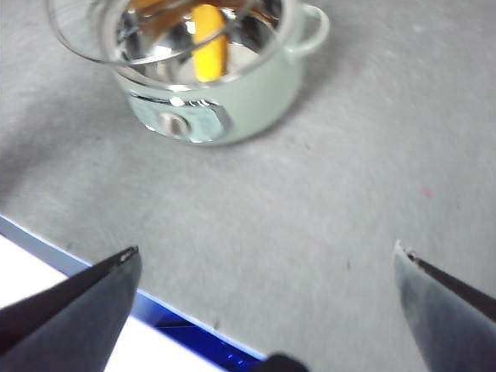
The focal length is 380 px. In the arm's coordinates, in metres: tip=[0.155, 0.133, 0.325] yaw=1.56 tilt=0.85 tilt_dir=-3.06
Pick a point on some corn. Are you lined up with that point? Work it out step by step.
Corn: pixel (208, 53)
Going straight down, the gripper lands at: (298, 342)
Gap right in the image ≈ -0.107 m
Gap up in the image ≈ 0.333 m
Image right, in the arm's axes = (cos(yaw), sin(yaw)) = (cos(1.56), sin(1.56)) = (0.011, 1.000)
Image up, in the arm's axes = (-sin(yaw), cos(yaw)) = (-1.000, 0.011)
Move = gap right × image right + gap up × image up = -0.107 × (0.011, 1.000) + 0.333 × (-1.000, 0.011) = (-0.334, -0.103) m
New position = tip + move = (0.155, 0.133) + (-0.334, -0.103) = (-0.179, 0.030) m
Distance to move = √((-0.334)² + (-0.103)²) = 0.350 m
Lined up (within 0.02 m)? 0.350 ≥ 0.02, so no
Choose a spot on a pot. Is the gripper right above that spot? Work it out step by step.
Pot: pixel (241, 92)
Going straight down, the gripper lands at: (298, 342)
Gap right in the image ≈ -0.056 m
Gap up in the image ≈ 0.247 m
Image right, in the arm's axes = (cos(yaw), sin(yaw)) = (cos(1.56), sin(1.56)) = (0.011, 1.000)
Image up, in the arm's axes = (-sin(yaw), cos(yaw)) = (-1.000, 0.011)
Move = gap right × image right + gap up × image up = -0.056 × (0.011, 1.000) + 0.247 × (-1.000, 0.011) = (-0.248, -0.053) m
New position = tip + move = (0.155, 0.133) + (-0.248, -0.053) = (-0.093, 0.080) m
Distance to move = √((-0.248)² + (-0.053)²) = 0.254 m
Lined up (within 0.02 m)? 0.254 ≥ 0.02, so no
